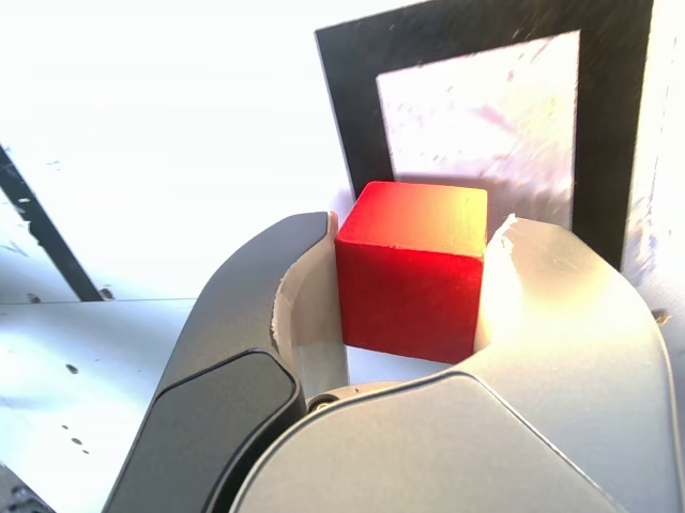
Input: farther from camera: the point at (508, 106) or the point at (215, 433)?
Output: The point at (508, 106).
Input: farther from camera: the point at (594, 222) or the point at (28, 125)?
Output: The point at (28, 125).
Input: I'd like the distance from the camera to the point at (158, 42). (Unit: millimeters)
Output: Approximately 155 millimetres.
Input: Could you estimate how far the point at (373, 75) is from the camera? (Unit: millimeters)
Output: Approximately 142 millimetres.
Input: What's the depth of the point at (417, 87) in this frame? (Unit: millimeters)
Output: Approximately 141 millimetres.
